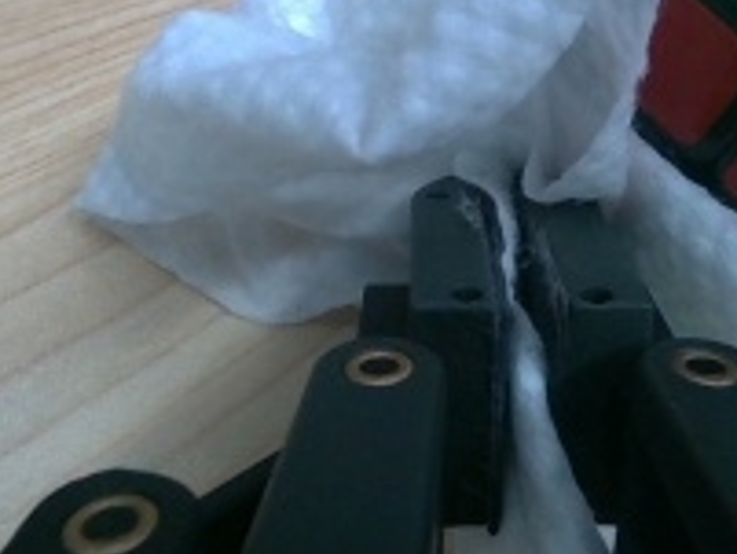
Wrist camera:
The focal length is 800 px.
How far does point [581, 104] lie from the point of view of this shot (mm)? Close to 76 mm.
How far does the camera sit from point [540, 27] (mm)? I'd say 69 mm.
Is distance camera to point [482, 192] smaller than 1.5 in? No
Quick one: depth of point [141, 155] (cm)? Depth: 9.4 cm.
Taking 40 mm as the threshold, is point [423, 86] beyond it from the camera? Yes
